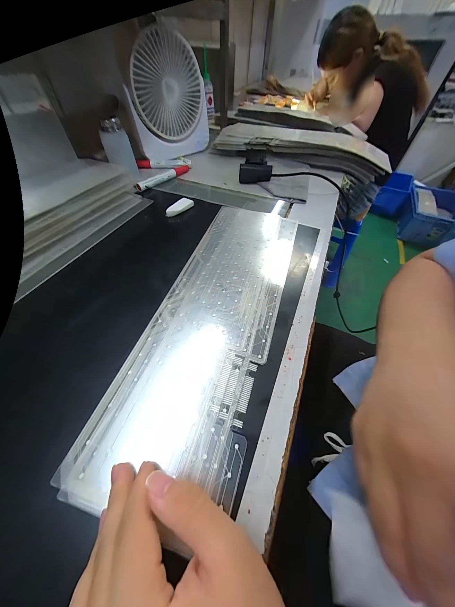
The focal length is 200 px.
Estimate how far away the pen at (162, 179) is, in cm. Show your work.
Opposite edges: (136, 189), (189, 166)
Real span parallel to the image plane ≈ 12.8 cm
Span in the image = sqrt((189 - 136)^2 + (189 - 166)^2) = 58 px
Distance from the camera = focal length * real span / span in the image = 200 * 12.8 / 58 = 44.1 cm
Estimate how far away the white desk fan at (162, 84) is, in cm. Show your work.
Opposite edges: (146, 26), (184, 157)
Real span parallel to the image plane ≈ 30.7 cm
Span in the image = sqrt((184 - 146)^2 + (157 - 26)^2) = 136 px
Distance from the camera = focal length * real span / span in the image = 200 * 30.7 / 136 = 45.1 cm
